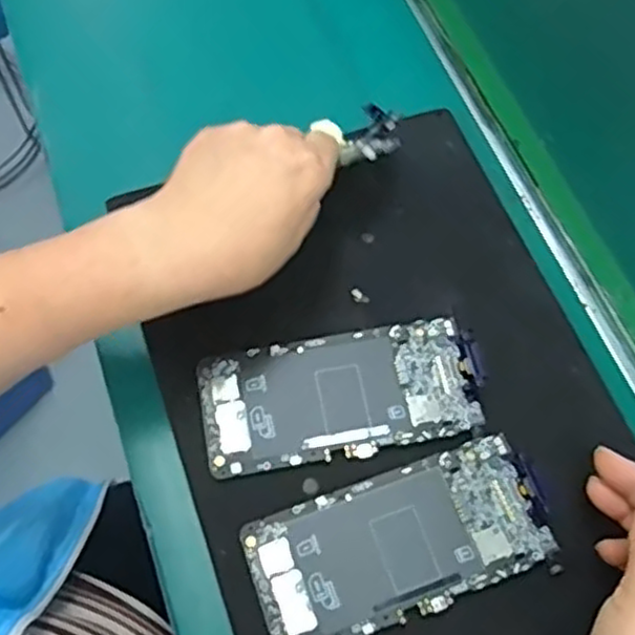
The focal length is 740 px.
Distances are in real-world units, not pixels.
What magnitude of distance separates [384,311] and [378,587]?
16.0 centimetres

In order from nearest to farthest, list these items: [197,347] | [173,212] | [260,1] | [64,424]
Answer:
[173,212], [197,347], [260,1], [64,424]

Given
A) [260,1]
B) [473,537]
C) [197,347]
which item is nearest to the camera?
[473,537]

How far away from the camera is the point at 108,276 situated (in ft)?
1.142

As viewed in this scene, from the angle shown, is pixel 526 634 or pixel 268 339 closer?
pixel 526 634

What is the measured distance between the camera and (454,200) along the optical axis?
1.614ft

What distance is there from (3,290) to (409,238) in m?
0.245

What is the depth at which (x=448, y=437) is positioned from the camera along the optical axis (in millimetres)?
422

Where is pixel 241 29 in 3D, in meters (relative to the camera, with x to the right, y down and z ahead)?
(-0.079, -0.302, 0.774)

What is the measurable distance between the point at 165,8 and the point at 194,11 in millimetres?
30

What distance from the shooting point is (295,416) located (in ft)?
1.403

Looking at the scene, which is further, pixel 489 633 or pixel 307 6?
pixel 307 6

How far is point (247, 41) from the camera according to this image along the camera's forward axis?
77.6 cm

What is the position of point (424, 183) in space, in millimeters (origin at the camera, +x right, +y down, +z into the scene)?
(71, -90, 493)

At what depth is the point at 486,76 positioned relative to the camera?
53.9 cm

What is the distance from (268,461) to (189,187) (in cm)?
15.7

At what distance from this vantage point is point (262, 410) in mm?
428

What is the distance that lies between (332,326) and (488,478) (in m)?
0.126

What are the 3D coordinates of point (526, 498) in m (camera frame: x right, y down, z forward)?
(0.115, 0.099, 0.410)

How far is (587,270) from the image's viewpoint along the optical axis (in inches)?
18.89

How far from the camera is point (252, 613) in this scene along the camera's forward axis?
385 millimetres

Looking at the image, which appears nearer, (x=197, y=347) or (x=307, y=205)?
(x=307, y=205)

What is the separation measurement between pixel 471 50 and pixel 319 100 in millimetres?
278
